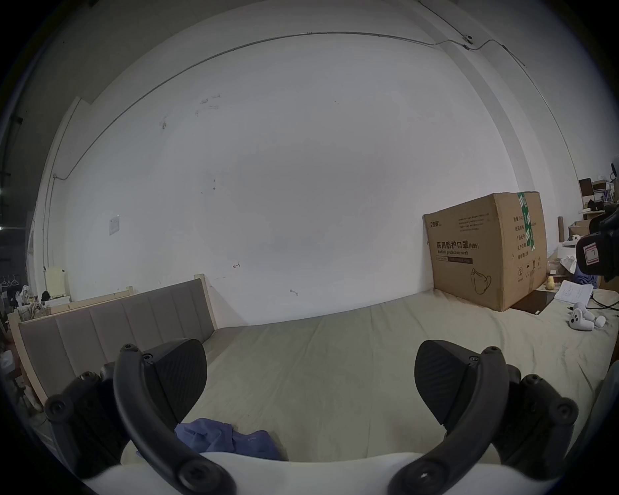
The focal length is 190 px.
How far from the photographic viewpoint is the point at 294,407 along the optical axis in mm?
371

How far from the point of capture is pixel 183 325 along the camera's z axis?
2.595ft

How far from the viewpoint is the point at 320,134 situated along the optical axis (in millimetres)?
1125

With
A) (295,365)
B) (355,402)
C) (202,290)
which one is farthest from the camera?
(202,290)

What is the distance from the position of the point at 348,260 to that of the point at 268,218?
1.803 ft

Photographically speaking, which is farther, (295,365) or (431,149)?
(431,149)

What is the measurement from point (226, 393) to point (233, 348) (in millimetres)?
352

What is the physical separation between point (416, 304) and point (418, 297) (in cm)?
12.7

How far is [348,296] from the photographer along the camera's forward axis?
1112 mm

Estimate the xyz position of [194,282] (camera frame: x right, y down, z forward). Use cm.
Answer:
(-71.2, 21.3, 101.7)

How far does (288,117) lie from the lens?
1134 millimetres

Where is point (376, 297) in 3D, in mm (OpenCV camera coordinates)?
(416, 313, 1106)

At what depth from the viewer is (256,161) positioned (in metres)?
1.14

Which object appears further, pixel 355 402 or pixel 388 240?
pixel 388 240

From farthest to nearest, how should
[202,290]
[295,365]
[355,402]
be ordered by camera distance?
[202,290] > [295,365] > [355,402]

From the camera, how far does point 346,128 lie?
3.668ft

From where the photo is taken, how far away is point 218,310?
3.731 feet

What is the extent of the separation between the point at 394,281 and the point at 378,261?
0.17 m

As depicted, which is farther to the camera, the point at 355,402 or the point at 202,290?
the point at 202,290

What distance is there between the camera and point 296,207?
3.704 feet

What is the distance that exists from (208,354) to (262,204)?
903 millimetres

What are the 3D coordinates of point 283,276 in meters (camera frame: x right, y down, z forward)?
(-0.160, 0.173, 1.128)

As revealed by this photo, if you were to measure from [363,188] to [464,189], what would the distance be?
85.4 centimetres
